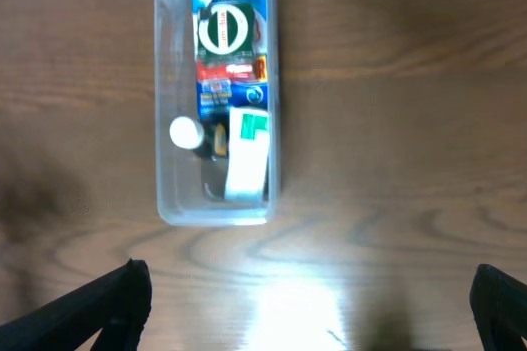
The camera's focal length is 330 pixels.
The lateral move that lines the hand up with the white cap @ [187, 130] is 5.1 inches to the left.
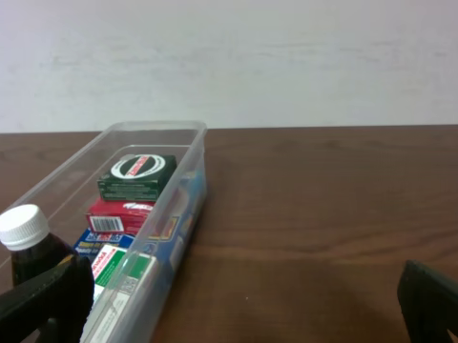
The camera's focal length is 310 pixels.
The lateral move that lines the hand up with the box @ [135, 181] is 4.2 inches to the left.
